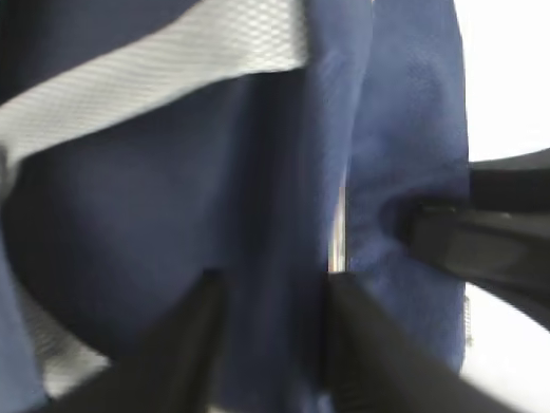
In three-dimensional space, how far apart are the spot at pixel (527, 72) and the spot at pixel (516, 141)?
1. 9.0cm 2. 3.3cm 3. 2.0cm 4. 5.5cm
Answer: 1
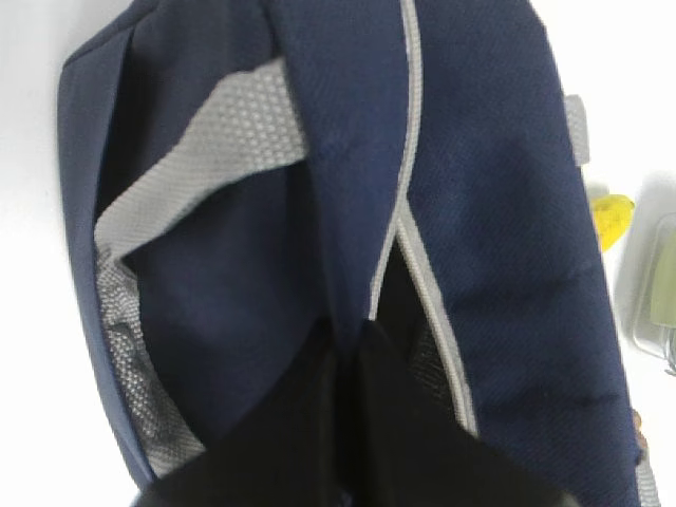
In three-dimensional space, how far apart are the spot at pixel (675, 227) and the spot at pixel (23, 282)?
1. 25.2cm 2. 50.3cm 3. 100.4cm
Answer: 2
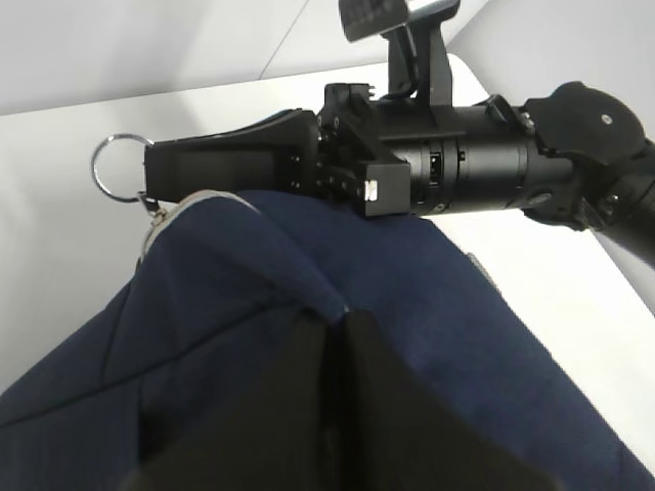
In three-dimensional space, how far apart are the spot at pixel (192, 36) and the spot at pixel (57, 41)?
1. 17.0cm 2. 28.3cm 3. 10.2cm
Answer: 3
